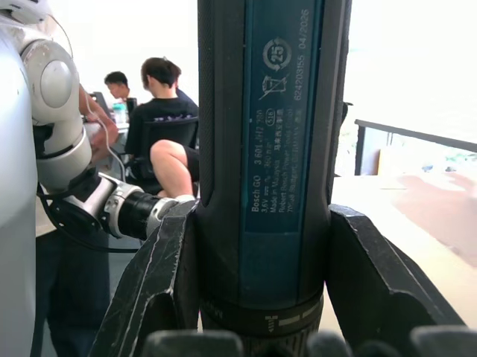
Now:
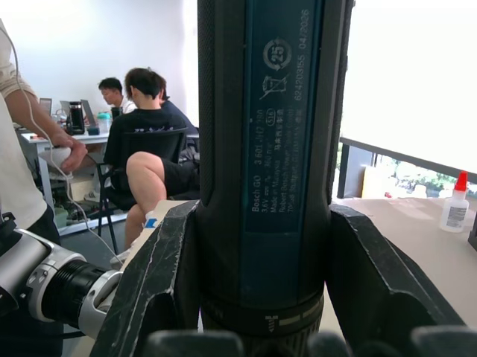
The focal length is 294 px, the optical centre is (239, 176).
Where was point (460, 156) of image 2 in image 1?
out of view
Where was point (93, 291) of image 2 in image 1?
hidden
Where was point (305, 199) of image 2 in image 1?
on the gripper
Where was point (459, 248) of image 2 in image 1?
out of view
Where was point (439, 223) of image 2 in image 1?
[471, 194]
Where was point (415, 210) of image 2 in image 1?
[444, 183]
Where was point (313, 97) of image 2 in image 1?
on the gripper
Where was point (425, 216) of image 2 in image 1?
[455, 187]
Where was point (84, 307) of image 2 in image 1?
hidden
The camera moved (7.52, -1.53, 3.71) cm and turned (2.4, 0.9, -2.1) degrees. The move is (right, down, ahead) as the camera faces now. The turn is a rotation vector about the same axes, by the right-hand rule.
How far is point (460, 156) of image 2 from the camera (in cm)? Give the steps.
Match in image 1: out of view, so can't triangulate
Depth by eye ≈ 87.8 cm
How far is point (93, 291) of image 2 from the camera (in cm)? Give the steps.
Match in image 1: hidden, so can't triangulate
Depth by eye ≈ 27.1 cm
